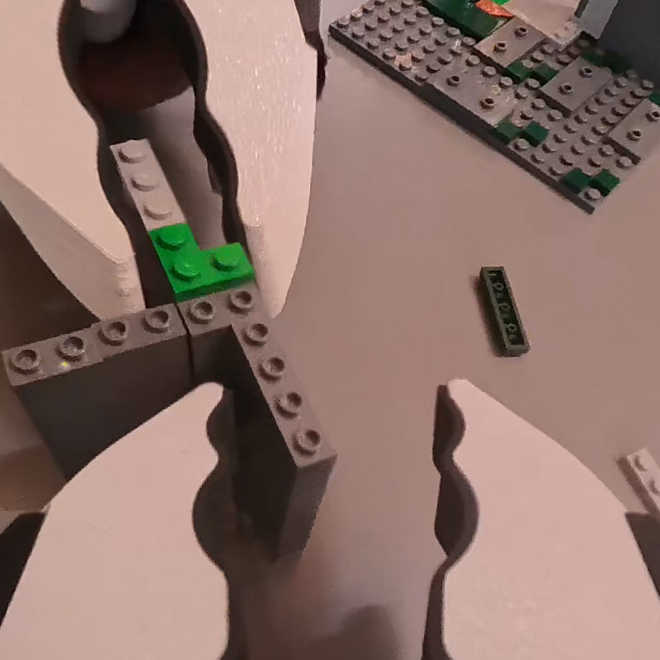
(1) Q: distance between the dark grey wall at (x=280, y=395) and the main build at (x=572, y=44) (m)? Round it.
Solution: The distance is about 0.25 meters.
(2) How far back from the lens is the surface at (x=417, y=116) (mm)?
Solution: It's about 269 millimeters away.
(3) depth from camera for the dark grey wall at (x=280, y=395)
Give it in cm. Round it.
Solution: Approximately 12 centimeters.
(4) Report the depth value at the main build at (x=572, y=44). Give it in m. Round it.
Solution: Somewhere near 0.30 meters.
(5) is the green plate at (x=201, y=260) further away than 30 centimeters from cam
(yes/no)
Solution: no
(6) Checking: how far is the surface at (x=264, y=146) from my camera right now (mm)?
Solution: I'd say 141 millimeters.
